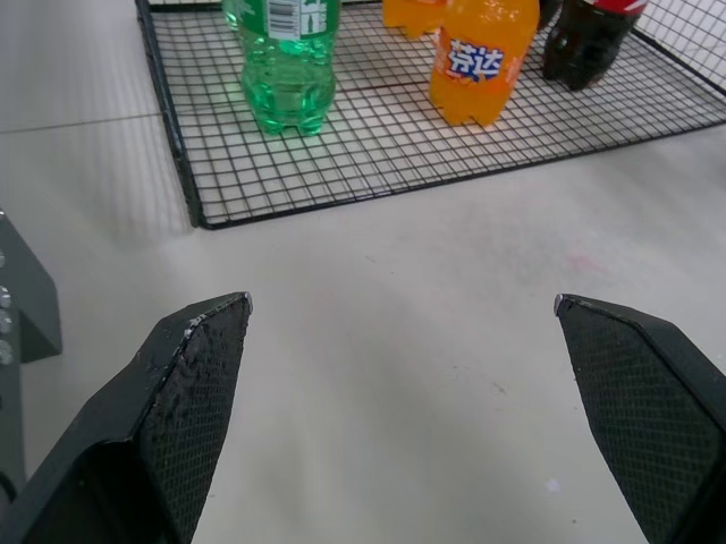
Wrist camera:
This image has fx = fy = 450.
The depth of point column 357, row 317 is 0.22 metres.
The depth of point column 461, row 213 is 0.27 metres.
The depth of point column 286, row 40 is 0.25 metres.
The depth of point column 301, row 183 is 0.28 metres.
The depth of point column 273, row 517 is 0.16 metres.
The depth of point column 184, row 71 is 0.33 metres.
